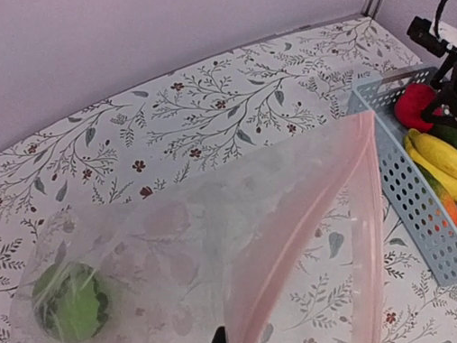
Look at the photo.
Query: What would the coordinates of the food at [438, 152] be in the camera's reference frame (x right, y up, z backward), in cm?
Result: [27.3, 4.0, -34.4]
